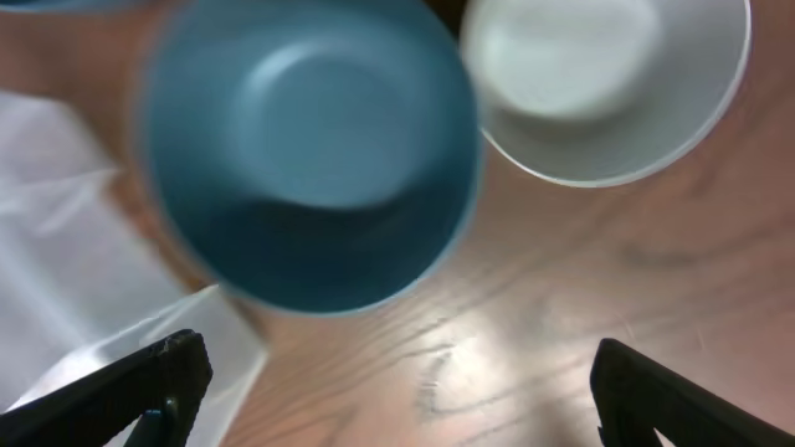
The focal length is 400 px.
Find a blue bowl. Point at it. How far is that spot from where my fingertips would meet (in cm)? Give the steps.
Where the fingertips would meet: pixel (393, 369), depth: about 9.5 cm
Blue bowl: pixel (313, 160), depth: about 25.2 cm
Forward = object depth - fingertip depth = 25.2 - 9.5 = 15.7 cm
Right of the fingertips: about -5.0 cm
Down from the fingertips: about -7.3 cm
Straight-line distance = sqrt(forward^2 + right^2 + down^2) = sqrt(15.7^2 + (-5.0)^2 + (-7.3)^2) = 18.0 cm
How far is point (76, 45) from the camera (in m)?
0.256
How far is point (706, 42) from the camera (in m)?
0.186
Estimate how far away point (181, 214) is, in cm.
21.6
